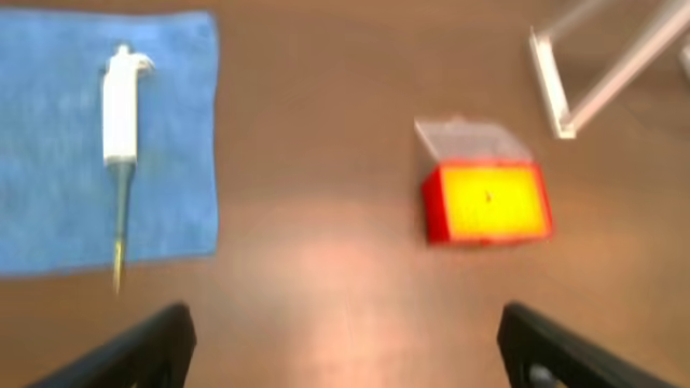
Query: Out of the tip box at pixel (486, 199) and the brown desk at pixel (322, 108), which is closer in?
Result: tip box
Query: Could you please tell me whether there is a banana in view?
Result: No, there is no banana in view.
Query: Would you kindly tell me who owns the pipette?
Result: Sorry, the photo can't show that.
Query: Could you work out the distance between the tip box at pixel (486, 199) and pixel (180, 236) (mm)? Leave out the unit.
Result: 335
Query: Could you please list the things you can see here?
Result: I can see a pipette on a blue cloth, a red and yellow box with a clear lid, part of a white frame, a brown surface and two dark gripper fingers.
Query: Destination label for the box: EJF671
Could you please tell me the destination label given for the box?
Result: It is EJF671.
